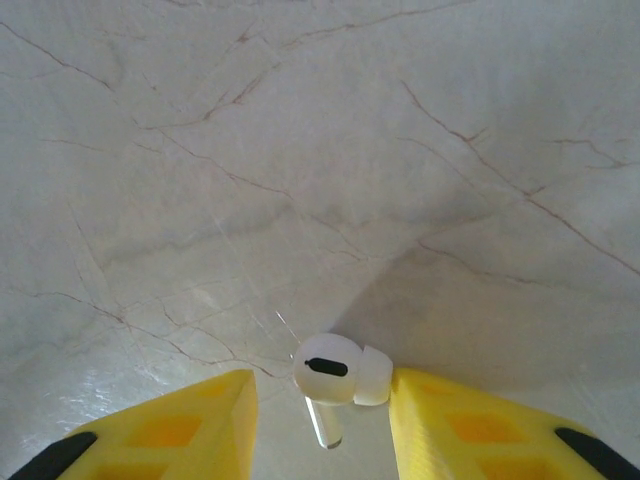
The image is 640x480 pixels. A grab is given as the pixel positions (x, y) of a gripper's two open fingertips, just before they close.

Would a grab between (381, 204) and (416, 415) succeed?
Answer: No

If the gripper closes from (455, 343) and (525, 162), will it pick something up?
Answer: No

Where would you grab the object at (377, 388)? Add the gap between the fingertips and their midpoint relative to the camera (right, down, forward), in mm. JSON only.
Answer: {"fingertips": [[329, 414], [367, 298]], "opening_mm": 35, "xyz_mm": [7, 28, 92]}

